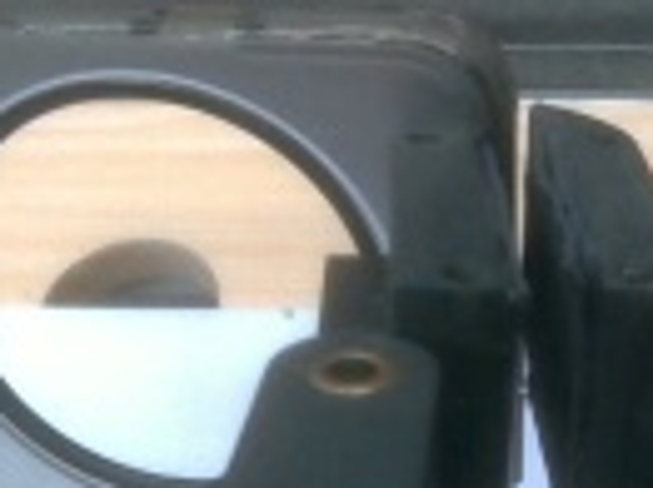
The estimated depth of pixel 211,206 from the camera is 12.3 inches.
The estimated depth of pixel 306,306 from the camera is 11.1 inches.
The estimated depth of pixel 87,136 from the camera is 13.4 inches.
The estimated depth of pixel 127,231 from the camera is 12.3 inches.
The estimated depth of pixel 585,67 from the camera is 51.6 inches.
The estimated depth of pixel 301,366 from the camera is 2.9 inches.
